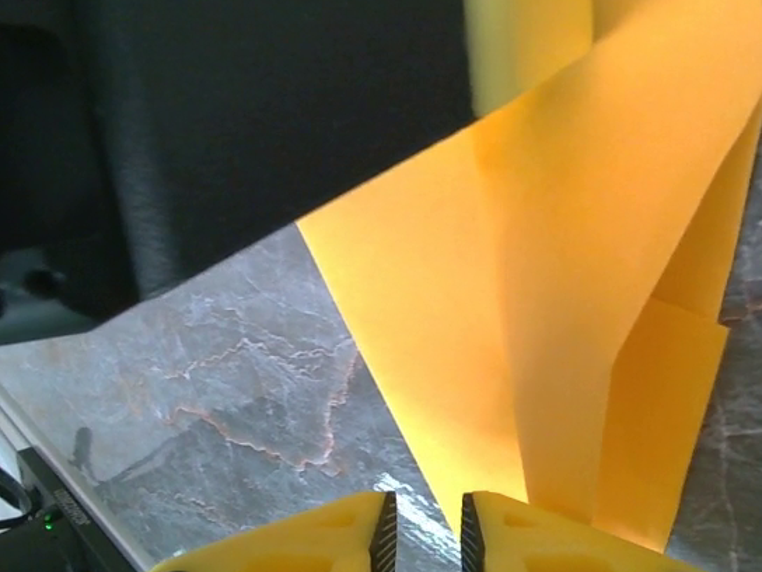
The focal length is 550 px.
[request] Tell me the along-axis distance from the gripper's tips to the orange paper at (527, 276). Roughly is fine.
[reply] Approximately 0.02 meters
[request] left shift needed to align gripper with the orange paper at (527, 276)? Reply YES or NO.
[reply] NO
